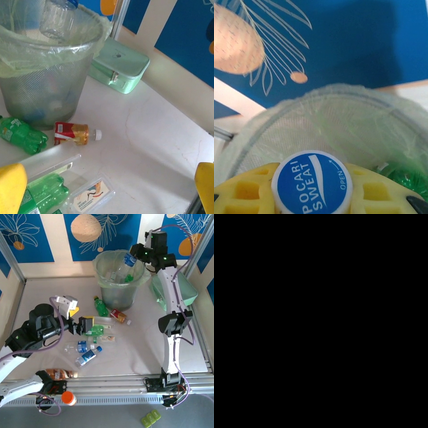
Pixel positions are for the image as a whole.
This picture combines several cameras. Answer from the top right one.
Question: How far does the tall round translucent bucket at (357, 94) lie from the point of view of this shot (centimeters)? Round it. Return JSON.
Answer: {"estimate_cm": 19}

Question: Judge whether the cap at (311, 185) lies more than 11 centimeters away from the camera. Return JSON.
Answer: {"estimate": false}

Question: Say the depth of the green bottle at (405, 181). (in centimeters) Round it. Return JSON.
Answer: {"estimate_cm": 25}

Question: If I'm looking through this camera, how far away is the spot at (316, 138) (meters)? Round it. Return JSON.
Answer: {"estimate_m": 0.28}

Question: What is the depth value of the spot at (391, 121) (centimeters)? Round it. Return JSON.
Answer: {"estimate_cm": 18}

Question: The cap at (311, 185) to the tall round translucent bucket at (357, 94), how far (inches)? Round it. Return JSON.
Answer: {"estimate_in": 5}

